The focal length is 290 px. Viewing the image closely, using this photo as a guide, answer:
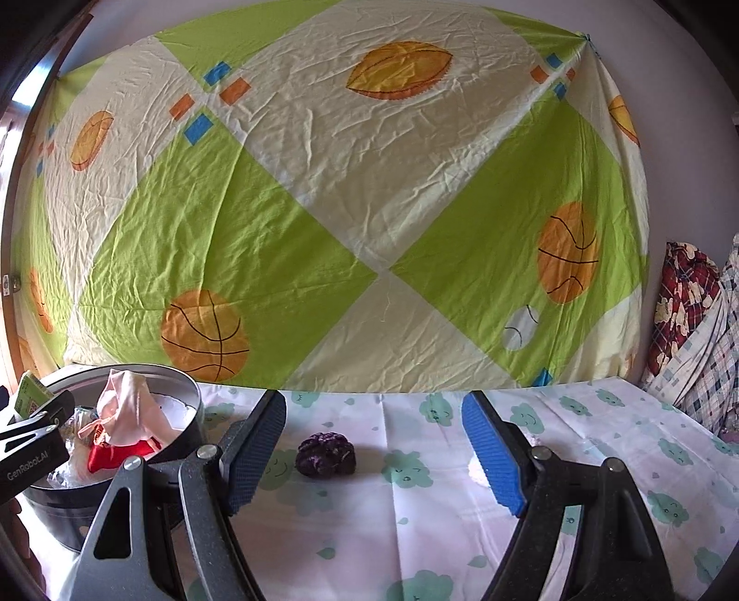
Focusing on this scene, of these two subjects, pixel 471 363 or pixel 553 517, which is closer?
pixel 553 517

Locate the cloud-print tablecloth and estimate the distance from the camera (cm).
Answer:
[416,532], 16.8 cm

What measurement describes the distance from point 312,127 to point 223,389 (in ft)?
1.251

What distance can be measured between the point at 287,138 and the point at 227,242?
0.148 m

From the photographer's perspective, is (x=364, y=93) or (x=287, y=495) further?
(x=364, y=93)

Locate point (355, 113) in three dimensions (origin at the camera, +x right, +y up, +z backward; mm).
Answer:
(-22, 255, -286)

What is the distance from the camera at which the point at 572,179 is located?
33.1 cm

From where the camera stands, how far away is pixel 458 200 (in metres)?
0.324

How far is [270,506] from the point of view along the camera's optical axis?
186 mm

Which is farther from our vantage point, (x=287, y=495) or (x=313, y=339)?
(x=313, y=339)

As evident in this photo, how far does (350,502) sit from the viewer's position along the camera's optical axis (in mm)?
201

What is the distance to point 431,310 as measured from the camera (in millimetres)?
379

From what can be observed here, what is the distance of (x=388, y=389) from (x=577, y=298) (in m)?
0.340

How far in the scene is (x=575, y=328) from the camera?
383 mm

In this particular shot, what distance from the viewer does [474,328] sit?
388 millimetres

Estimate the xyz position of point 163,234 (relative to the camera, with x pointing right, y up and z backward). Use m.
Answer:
(-0.284, 0.114, -0.296)

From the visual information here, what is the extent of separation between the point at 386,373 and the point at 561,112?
1.714 ft

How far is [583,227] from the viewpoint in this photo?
347 mm
